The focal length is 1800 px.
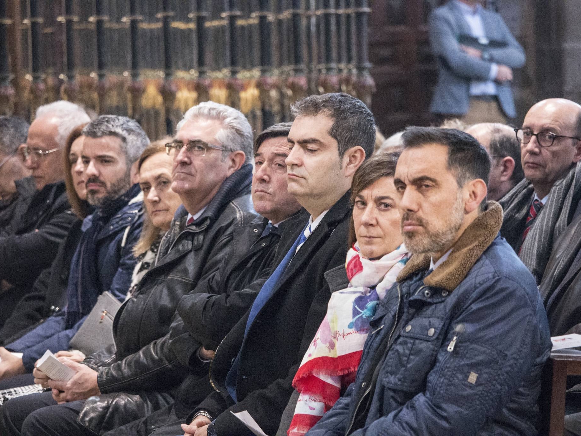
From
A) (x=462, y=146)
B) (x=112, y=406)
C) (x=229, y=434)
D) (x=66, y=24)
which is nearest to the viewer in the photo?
(x=462, y=146)

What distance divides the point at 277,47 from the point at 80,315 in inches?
160

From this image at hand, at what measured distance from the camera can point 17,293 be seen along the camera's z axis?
10.0 metres

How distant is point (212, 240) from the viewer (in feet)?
22.3

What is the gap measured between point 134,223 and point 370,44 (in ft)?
22.3

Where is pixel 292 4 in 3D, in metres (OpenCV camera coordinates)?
(0.02, -1.41, 11.87)

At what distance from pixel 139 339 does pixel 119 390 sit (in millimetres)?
242

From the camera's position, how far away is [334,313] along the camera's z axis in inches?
190

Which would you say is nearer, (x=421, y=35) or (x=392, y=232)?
(x=392, y=232)

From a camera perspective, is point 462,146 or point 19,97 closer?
point 462,146

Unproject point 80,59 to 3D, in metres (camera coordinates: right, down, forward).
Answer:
(-1.49, -1.12, 12.69)

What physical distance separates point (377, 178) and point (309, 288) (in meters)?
0.55

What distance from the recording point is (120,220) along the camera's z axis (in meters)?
8.36

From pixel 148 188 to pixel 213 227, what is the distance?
1.18m

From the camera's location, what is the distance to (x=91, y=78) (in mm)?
12519

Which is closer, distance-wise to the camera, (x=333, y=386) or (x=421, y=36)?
(x=333, y=386)

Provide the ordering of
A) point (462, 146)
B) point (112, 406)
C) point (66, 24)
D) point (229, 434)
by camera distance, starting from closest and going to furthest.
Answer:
point (462, 146), point (229, 434), point (112, 406), point (66, 24)

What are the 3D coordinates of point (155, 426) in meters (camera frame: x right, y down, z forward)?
(-0.47, 0.73, 6.32)

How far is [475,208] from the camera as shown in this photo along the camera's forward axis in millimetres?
4464

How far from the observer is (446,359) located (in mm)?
4109

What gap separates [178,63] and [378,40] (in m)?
2.91

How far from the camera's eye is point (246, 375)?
5.57 metres

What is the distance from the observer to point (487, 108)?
13.4 meters
